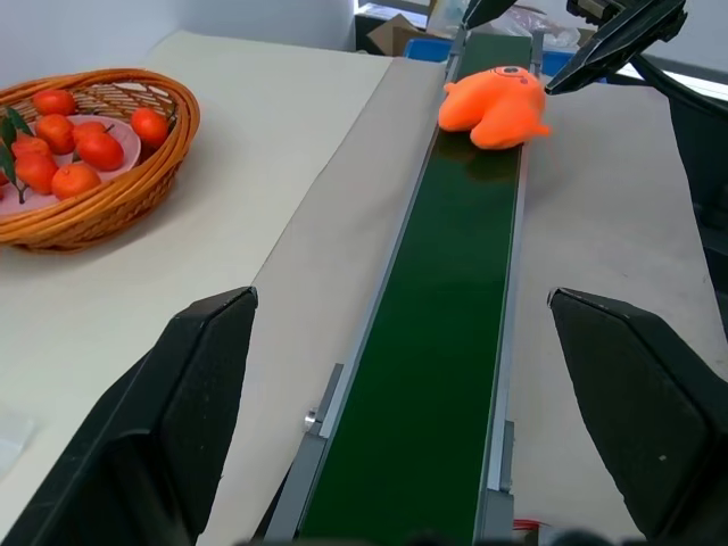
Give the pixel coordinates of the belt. (443, 342)
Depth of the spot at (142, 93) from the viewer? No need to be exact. Approx. 19 inches.
